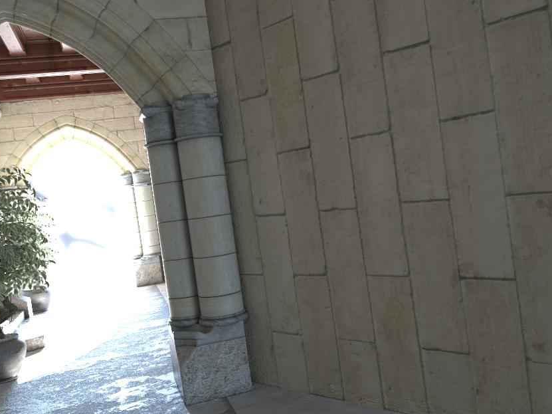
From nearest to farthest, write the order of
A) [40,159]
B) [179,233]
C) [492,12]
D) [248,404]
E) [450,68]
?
[492,12] < [450,68] < [248,404] < [179,233] < [40,159]

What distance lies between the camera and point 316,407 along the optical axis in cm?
307

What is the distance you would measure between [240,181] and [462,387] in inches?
65.7

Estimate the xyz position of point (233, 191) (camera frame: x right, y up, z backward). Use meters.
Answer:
(-0.26, 0.09, -3.55)

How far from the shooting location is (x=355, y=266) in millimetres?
2946

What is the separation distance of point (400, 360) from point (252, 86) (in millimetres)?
1673

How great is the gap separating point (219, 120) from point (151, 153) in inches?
17.7

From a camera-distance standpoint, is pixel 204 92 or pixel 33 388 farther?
pixel 33 388

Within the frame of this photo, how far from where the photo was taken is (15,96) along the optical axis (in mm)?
8408

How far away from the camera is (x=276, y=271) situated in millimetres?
3361

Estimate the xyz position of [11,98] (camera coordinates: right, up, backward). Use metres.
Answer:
(-3.75, 1.54, -8.38)

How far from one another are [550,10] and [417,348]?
1532 millimetres

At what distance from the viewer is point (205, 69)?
3434 mm

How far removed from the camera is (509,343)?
7.94 feet

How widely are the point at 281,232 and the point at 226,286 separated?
474 millimetres

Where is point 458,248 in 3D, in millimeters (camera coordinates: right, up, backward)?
(786, -178, -2537)

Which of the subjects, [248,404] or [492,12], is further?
[248,404]

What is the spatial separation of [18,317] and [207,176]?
12.7ft

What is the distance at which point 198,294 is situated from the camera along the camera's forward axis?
11.5 ft

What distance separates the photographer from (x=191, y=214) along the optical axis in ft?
11.3

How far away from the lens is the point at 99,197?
1062cm

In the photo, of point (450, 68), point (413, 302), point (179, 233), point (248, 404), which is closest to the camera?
point (450, 68)

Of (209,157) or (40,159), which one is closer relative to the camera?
(209,157)
